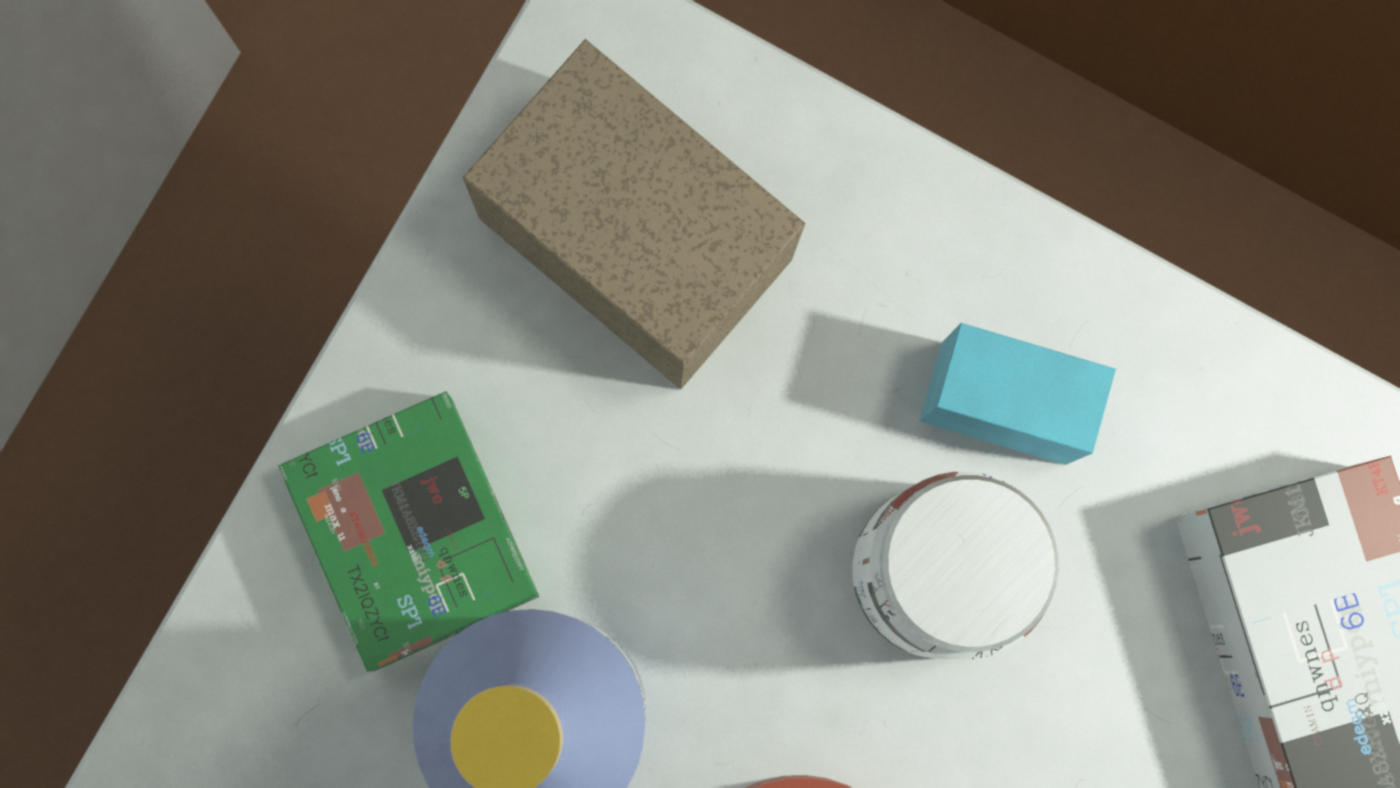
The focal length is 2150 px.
1. Need depth of the box at pixel (408,531) from the camera. In cm, please.
87.0
2. Need depth of the bottle at pixel (535,716) from the camera. In cm, please.
59.1
3. Need depth of the spot at pixel (713,0) from the camera. In cm, please.
179.1
4. Need depth of the spot at pixel (597,118) from the camera. In cm, please.
83.3
5. Need depth of the jar at pixel (956,567) from the camera. In cm, please.
80.2
6. Need depth of the spot at pixel (1254,676) from the camera. In cm, please.
85.2
7. Pick the farther one: the spot at pixel (896,391) or the spot at pixel (1131,43).
spot at pixel (1131,43)
